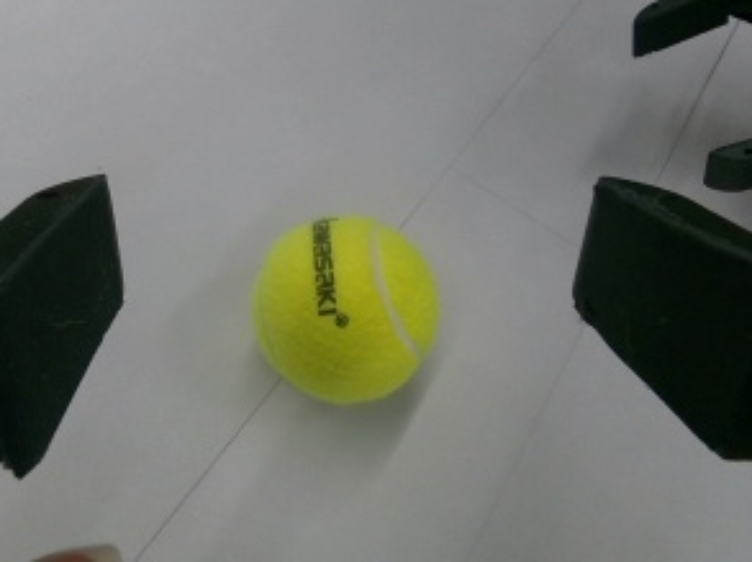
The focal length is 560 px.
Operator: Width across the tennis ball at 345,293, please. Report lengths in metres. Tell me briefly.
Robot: The width across the tennis ball at 345,293 works out to 0.061 metres.
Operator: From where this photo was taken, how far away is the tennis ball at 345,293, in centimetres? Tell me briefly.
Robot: Measured from the camera, the tennis ball at 345,293 is 17.3 centimetres away.
